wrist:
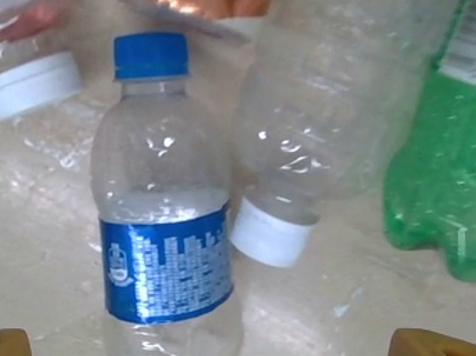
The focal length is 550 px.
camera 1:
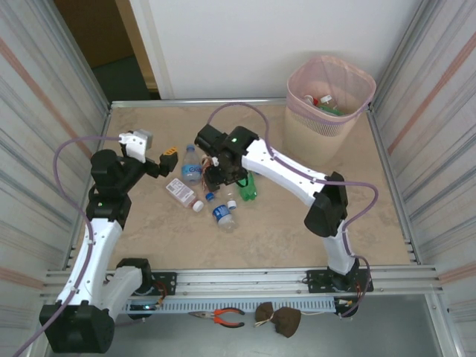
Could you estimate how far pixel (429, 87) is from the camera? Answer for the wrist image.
20.3 cm

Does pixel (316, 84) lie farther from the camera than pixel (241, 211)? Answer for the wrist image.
no

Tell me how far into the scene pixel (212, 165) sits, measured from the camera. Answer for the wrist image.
22.0 cm

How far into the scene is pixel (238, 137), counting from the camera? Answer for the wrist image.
21.1 cm

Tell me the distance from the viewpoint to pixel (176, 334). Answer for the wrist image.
21.7 cm

